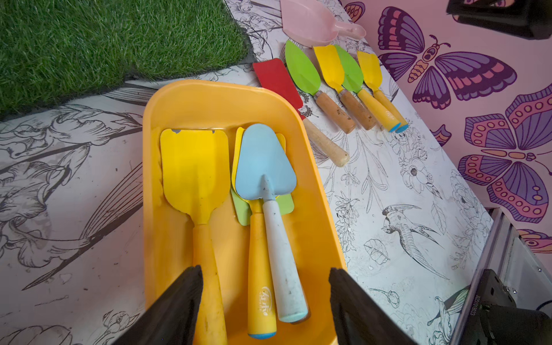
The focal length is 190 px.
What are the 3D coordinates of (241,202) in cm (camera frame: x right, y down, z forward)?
(-2.9, 3.6, 22.3)

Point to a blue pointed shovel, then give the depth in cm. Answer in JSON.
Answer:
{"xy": [264, 167], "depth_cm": 23.2}

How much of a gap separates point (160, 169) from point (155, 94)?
65mm

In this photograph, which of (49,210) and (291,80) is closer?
(49,210)

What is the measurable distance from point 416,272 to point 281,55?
0.41 m

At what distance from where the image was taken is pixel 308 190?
8.55 inches

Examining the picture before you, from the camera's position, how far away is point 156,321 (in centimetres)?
6.4

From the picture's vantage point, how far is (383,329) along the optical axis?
0.199 ft

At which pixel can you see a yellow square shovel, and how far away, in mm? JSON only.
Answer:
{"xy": [193, 170], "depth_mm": 201}

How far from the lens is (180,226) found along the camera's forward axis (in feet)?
0.64

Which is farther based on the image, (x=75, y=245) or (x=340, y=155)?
(x=340, y=155)

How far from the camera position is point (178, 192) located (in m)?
0.19

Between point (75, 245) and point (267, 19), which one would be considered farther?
point (267, 19)

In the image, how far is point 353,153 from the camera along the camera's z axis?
34.1 centimetres

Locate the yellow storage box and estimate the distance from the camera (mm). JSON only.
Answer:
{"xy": [209, 89], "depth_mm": 202}

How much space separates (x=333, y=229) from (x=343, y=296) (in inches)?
4.38

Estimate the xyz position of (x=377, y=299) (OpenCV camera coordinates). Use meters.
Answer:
(0.147, 0.162, 0.256)

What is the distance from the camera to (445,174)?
435 millimetres

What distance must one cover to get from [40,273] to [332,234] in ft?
0.80

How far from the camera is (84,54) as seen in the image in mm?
192
